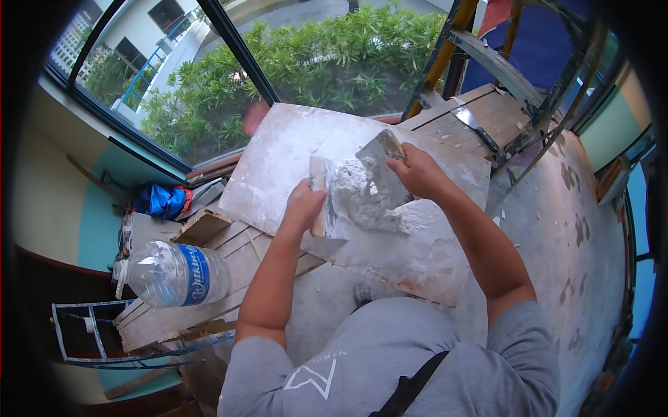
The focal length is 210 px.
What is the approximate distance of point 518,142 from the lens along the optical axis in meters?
0.401

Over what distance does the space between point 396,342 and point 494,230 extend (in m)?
0.232

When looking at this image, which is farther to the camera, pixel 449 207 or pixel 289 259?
pixel 289 259

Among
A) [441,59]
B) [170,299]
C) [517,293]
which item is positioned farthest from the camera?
[441,59]

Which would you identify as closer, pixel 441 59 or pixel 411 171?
pixel 411 171

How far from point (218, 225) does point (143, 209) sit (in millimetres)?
1778

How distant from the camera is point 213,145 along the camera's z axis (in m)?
1.706

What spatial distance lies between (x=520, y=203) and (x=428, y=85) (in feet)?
4.375

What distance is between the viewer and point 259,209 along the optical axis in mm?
587

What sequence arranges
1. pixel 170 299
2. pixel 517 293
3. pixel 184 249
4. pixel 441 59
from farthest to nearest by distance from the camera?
1. pixel 441 59
2. pixel 184 249
3. pixel 170 299
4. pixel 517 293

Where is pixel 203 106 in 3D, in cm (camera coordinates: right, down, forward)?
(-123.5, -95.9, 149.5)

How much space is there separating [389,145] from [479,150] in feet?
1.180

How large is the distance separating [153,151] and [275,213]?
5.322 ft

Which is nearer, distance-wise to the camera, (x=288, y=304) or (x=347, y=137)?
(x=288, y=304)

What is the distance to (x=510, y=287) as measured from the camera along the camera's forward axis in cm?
25.4

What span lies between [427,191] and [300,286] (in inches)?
48.86

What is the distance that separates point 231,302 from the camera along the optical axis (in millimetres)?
521

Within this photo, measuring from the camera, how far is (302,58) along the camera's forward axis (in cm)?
154.7

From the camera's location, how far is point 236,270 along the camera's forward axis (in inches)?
21.59

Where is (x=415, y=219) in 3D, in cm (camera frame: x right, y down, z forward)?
(19.1, 2.3, 50.7)

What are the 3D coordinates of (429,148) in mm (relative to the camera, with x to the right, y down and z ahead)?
(259, -176, 551)

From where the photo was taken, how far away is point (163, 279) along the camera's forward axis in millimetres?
303

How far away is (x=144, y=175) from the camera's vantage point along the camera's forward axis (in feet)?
4.459
